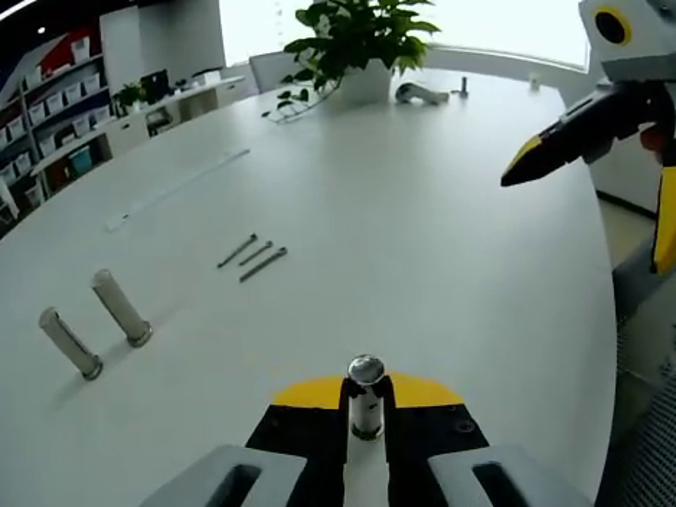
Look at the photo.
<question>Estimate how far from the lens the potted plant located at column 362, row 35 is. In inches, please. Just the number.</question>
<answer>25.1</answer>
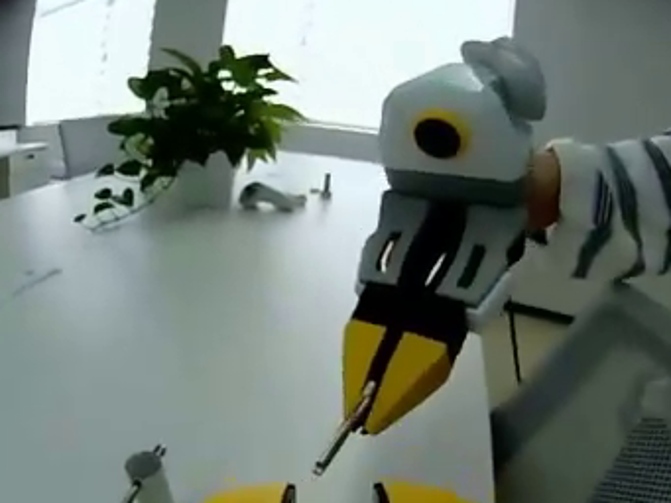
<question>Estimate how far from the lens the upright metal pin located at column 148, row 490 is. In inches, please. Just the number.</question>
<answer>6.3</answer>
